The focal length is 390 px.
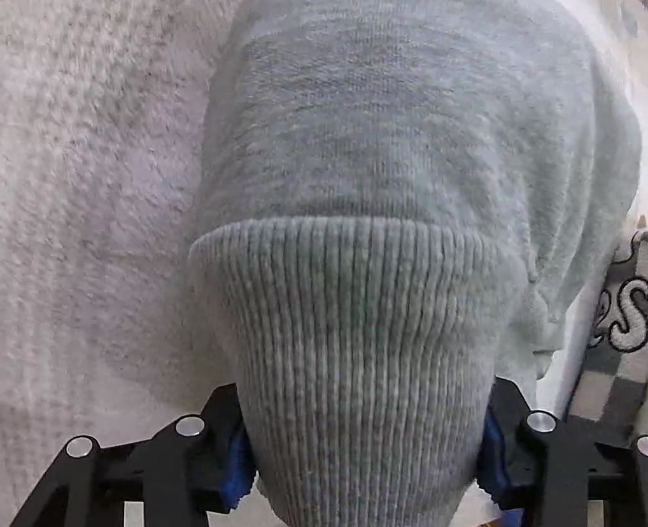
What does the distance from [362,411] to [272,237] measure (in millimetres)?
37

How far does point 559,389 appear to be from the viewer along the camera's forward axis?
1.026 ft

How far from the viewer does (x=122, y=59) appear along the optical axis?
14.1 centimetres

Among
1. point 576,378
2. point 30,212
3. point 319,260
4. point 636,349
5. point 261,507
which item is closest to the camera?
point 319,260

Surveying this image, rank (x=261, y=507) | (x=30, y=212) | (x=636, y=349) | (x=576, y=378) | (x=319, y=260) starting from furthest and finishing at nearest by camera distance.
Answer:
(x=576, y=378) > (x=636, y=349) > (x=261, y=507) > (x=30, y=212) > (x=319, y=260)

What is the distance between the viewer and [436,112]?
77 mm

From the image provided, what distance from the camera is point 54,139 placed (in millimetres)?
134

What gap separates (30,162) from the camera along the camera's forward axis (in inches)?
5.15

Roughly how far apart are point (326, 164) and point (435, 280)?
31 millimetres

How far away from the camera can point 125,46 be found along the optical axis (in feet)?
0.460

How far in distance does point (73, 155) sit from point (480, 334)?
167mm

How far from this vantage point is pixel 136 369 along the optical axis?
16.2cm

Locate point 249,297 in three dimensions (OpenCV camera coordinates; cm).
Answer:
(-1.5, 0.7, 7.5)

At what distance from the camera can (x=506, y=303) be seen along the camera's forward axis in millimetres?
80

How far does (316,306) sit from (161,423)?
0.144 m

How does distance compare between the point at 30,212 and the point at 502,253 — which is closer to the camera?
the point at 502,253

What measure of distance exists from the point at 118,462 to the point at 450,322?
80mm

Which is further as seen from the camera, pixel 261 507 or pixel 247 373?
pixel 261 507

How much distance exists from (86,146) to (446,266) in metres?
0.154

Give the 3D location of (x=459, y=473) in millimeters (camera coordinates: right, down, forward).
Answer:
(31, 50, 79)

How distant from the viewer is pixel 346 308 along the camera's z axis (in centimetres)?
7.0

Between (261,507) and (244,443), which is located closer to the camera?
(244,443)

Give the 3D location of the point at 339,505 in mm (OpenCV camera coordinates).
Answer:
(2, 54, 75)
